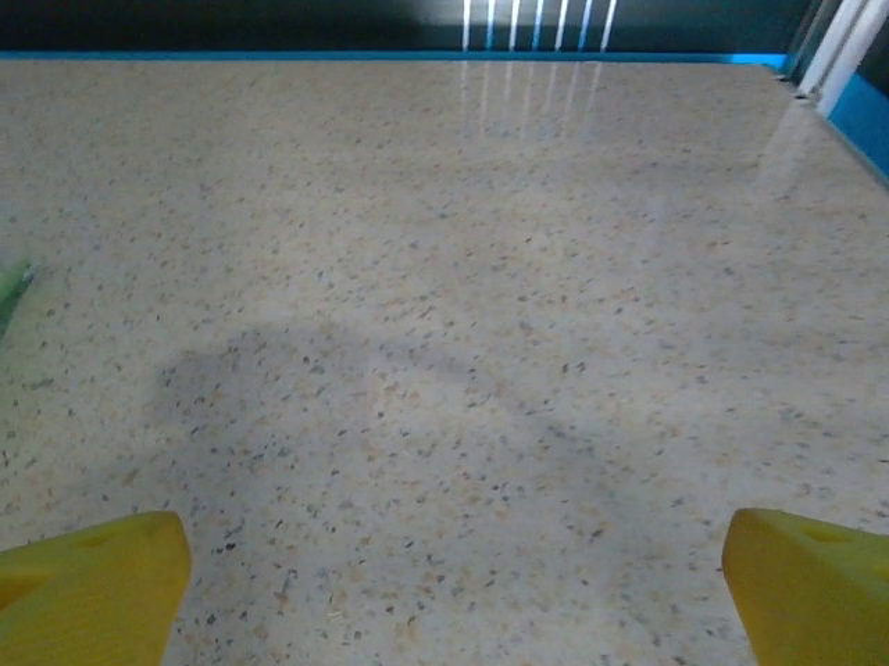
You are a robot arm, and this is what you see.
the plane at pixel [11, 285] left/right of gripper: Left
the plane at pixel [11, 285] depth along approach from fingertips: 14.8 centimeters
